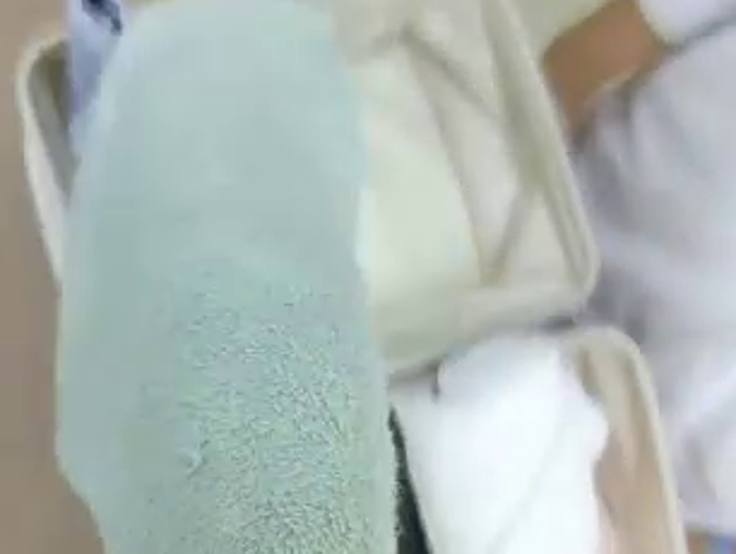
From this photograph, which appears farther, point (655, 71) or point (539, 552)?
point (655, 71)

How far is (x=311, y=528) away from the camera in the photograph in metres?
0.113

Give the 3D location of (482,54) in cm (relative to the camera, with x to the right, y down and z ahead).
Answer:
(7.5, -14.3, 54.8)

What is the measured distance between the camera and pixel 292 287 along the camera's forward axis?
134mm

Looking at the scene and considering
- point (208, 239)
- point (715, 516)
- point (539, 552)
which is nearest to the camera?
point (208, 239)

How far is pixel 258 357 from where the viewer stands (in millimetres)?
125

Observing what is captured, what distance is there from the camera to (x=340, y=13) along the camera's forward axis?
20.24 inches

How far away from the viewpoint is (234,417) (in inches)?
4.71

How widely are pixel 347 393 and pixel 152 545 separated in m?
0.036

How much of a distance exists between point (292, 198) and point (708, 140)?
0.479 m

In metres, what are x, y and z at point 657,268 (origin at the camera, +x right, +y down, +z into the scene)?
(0.207, -0.010, 0.601)

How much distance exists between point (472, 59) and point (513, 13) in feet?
0.205

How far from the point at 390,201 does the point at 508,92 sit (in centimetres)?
10.9

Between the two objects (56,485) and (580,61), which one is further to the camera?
(580,61)

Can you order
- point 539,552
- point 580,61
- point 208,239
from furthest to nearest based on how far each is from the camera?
point 580,61, point 539,552, point 208,239

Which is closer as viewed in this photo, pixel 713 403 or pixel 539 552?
pixel 539 552

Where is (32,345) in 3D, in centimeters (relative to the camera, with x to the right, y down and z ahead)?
(-21.0, 4.0, 51.8)

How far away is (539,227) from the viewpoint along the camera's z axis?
0.539m

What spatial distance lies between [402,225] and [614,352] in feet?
0.568

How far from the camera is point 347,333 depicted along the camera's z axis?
0.134m

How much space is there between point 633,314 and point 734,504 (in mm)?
156

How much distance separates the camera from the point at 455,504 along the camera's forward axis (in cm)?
43.0

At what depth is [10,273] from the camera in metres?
0.519
